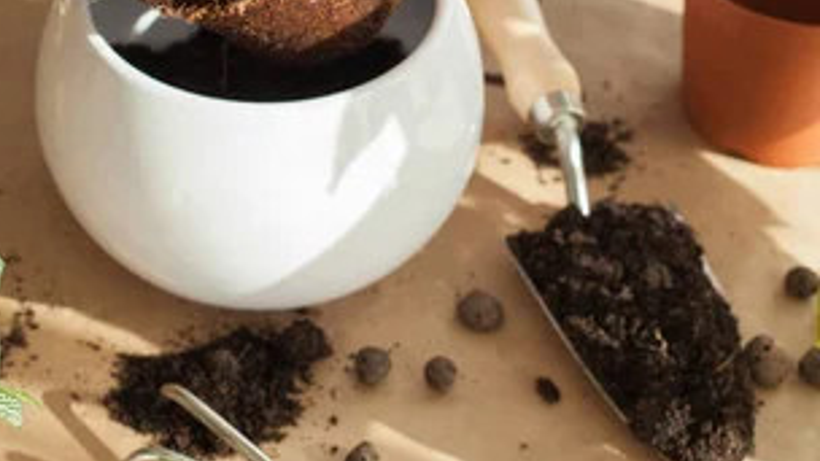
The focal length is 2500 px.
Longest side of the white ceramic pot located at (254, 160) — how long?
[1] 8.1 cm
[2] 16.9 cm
[2]
